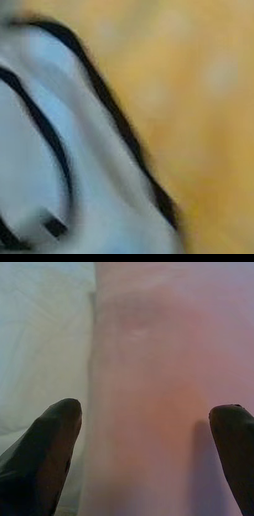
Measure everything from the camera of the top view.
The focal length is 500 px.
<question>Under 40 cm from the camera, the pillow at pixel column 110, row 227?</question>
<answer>yes</answer>
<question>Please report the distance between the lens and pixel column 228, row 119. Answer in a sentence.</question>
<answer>The camera is separated from pixel column 228, row 119 by 16.9 cm.</answer>
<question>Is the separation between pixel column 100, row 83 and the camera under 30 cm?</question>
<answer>yes</answer>
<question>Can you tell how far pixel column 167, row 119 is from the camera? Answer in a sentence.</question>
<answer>Pixel column 167, row 119 lies at roughly 17.7 cm from the camera.</answer>
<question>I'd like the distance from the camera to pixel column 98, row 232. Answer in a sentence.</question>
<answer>The distance from the camera to pixel column 98, row 232 is 17.8 cm.</answer>
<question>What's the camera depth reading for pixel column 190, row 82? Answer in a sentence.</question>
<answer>Looking through the camera, pixel column 190, row 82 is about 17.7 cm away.</answer>
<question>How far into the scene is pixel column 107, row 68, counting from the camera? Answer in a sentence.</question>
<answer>In this image, the depth of pixel column 107, row 68 is roughly 19.2 cm.</answer>
